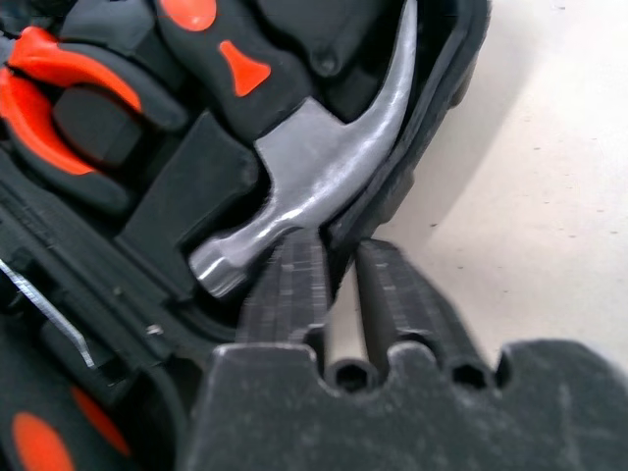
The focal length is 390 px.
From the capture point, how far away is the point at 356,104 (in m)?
0.117

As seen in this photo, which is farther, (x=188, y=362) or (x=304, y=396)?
(x=188, y=362)

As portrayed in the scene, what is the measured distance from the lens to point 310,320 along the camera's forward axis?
6.6 cm

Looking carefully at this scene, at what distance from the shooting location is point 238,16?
128mm

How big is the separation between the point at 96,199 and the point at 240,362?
105 millimetres

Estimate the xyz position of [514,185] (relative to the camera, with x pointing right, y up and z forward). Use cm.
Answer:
(6.5, 1.5, 12.5)

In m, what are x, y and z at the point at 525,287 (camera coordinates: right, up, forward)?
(0.065, -0.016, 0.117)

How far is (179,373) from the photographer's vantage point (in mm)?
118

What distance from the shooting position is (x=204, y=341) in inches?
4.40

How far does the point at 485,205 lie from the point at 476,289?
0.027m

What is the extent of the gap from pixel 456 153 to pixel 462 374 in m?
0.090

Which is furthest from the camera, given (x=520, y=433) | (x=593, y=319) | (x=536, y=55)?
(x=536, y=55)

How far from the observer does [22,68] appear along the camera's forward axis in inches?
6.05

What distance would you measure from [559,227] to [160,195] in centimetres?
12.6

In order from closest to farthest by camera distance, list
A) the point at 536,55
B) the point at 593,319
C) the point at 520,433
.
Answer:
the point at 520,433 → the point at 593,319 → the point at 536,55

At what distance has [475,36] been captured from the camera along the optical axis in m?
0.104

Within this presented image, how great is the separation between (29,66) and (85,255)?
3.24 inches

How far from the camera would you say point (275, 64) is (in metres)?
0.122

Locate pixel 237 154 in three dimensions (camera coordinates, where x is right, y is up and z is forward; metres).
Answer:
(-0.023, 0.025, 0.123)

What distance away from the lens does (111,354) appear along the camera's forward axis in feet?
0.411

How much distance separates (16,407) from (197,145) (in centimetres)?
10.3

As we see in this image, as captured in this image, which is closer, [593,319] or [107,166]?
[593,319]

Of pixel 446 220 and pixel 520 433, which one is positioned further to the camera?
pixel 446 220
